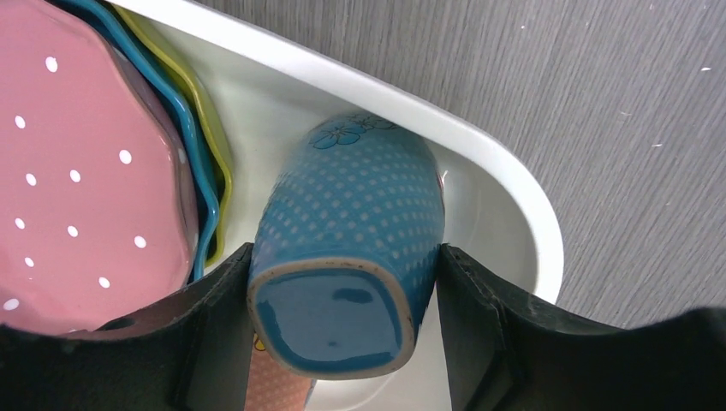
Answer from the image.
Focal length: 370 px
Q1. Please report the distance between the lens and the point at (311, 203). Answer in cm. Leave out the unit.
A1. 12.0

Q2. what is distance of the point at (415, 139) to the camera
Answer in cm. Leave out the unit.
A2. 15.7

Q3. What's the camera depth reading for the point at (83, 307)? Answer in cm. Leave out the unit.
A3. 21.1

Q4. Where along the depth axis is the point at (631, 205), counting from the camera? Answer in cm. Leave out the unit.
A4. 18.8

Q5. Distance between the point at (311, 203) and the point at (631, 205) please
Answer in cm. Leave out the unit.
A5. 16.9

Q6. What depth would a depth sensor at the camera report for the point at (89, 213)? Answer in cm. Leave out the unit.
A6. 18.8

Q7. Guess how far the point at (229, 283) is from the lens. Answer in cm. Leave out the unit.
A7. 10.0

Q8. Range to the point at (103, 90)? Answer in cm. Leave out the unit.
A8. 15.8

